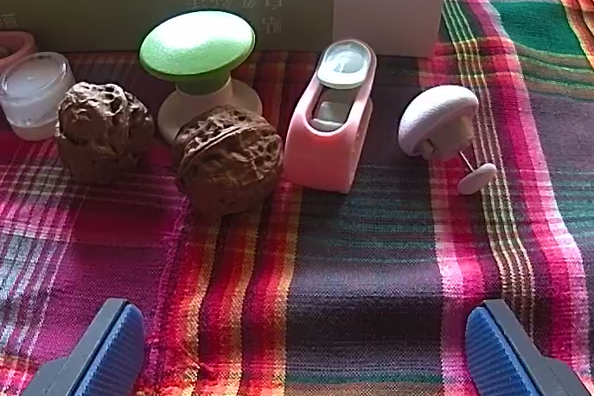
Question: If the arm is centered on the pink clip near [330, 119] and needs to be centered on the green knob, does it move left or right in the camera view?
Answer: left

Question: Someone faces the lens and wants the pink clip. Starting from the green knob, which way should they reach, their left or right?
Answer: left

